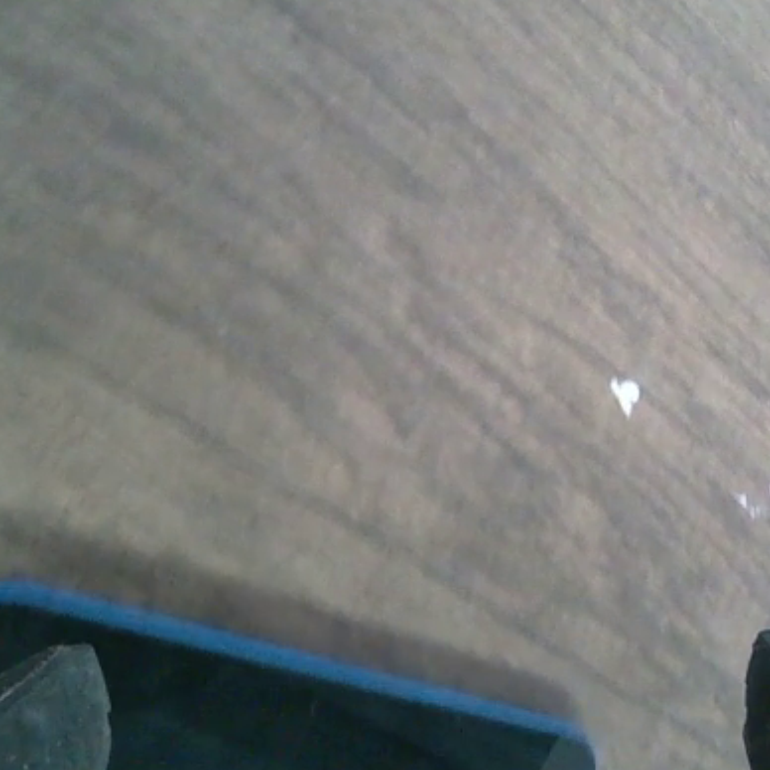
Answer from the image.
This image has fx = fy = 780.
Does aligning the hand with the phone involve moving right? no
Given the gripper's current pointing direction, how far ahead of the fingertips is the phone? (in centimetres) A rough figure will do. 4
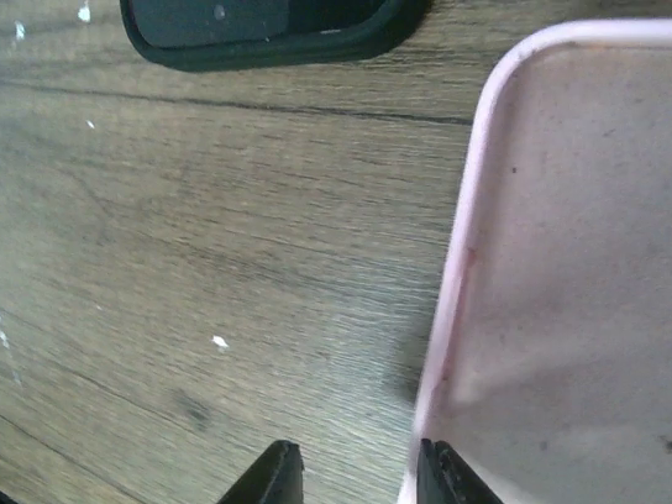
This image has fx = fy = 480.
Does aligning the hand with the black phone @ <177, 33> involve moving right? no
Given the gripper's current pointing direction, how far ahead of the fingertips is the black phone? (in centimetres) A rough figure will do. 5
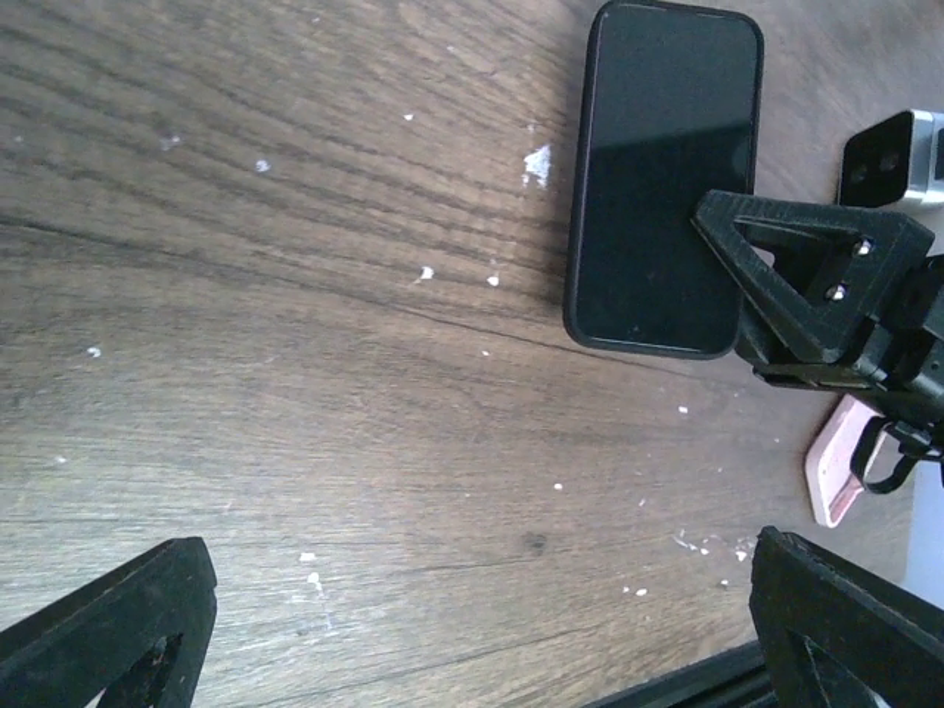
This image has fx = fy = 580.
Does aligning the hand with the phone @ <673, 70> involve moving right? yes
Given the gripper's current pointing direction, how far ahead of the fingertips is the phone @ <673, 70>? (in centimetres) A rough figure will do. 20
